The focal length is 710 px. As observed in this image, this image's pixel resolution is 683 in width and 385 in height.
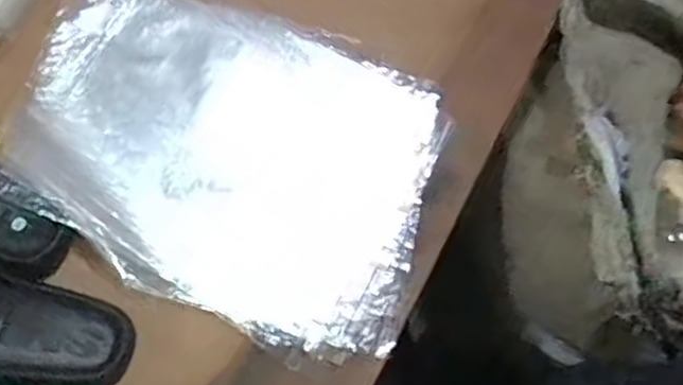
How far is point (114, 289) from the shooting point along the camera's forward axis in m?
0.67

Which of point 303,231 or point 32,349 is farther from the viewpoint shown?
point 303,231

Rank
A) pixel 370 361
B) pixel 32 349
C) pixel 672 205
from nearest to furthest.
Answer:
pixel 32 349
pixel 370 361
pixel 672 205

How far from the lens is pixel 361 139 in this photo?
754 mm

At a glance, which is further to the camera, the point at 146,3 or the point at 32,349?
the point at 146,3

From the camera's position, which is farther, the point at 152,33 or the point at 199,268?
the point at 152,33

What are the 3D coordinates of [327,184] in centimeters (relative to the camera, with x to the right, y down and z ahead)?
(-1.7, -0.9, 73.8)

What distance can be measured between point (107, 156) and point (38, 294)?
0.496 ft

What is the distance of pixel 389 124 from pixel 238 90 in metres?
0.17

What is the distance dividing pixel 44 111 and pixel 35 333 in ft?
0.74

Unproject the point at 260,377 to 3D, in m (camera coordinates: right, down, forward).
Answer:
(-0.079, 0.175, 0.676)

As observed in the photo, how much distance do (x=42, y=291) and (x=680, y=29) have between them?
69.2cm

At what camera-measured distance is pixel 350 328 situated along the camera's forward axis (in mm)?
700

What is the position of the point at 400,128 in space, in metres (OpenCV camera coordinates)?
(0.060, -0.068, 0.764)

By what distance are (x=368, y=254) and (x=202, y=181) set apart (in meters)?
0.18

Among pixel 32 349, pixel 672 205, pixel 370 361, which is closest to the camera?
pixel 32 349

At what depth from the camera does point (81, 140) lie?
70.1 cm

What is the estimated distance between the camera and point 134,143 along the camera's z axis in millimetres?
716

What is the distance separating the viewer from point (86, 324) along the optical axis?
650mm

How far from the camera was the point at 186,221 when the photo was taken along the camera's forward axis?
2.297ft

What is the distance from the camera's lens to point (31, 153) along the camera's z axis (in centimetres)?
67.2

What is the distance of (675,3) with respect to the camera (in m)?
0.75

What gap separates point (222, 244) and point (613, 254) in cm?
35.1
